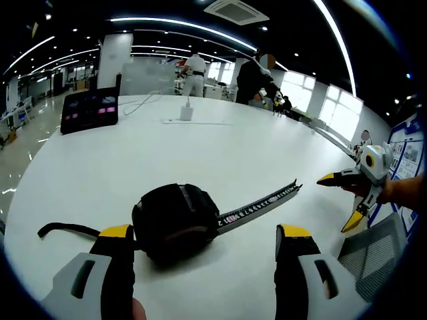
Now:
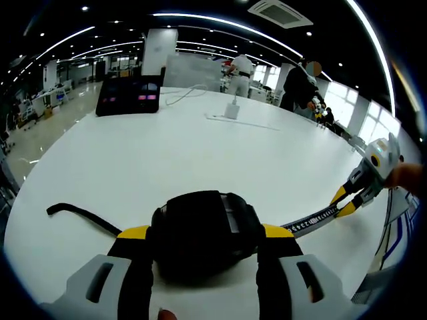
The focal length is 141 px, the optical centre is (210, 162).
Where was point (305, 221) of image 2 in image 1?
[265, 200]
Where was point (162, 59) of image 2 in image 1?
[117, 66]
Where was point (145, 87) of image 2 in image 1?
[104, 101]
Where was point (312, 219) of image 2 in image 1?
[272, 198]
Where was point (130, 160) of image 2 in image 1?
[101, 172]
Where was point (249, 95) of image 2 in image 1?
[204, 93]
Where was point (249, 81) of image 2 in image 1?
[203, 79]
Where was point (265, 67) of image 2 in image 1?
[219, 63]
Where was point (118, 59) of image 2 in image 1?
[75, 69]
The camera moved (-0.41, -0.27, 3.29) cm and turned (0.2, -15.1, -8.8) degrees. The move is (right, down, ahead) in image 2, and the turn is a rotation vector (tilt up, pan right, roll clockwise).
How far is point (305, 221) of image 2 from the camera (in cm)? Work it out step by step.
Match in image 1: (265, 200)
Lens distortion: too large to triangulate
Depth by eye: about 16.8 cm
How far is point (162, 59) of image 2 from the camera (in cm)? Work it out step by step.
Match in image 1: (117, 66)
Lens distortion: too large to triangulate
Depth by eye: about 335.0 cm
